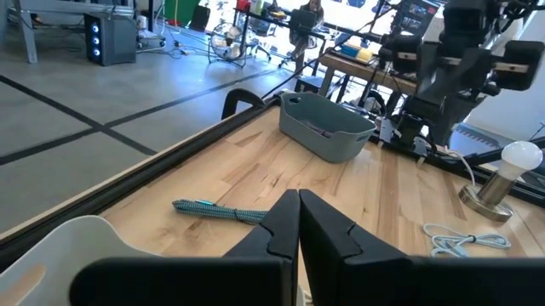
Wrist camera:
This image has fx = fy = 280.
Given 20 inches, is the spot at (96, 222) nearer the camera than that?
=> yes
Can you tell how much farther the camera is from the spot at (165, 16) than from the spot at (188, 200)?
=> The spot at (165, 16) sits 169.0 inches further back.
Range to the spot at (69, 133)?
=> Roughly 72.0 inches.
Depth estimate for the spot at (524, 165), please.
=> It's roughly 20.0 inches from the lens.
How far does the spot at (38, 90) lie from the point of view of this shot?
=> It's roughly 86.7 inches from the lens.
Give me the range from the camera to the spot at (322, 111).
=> 27.4 inches from the camera.
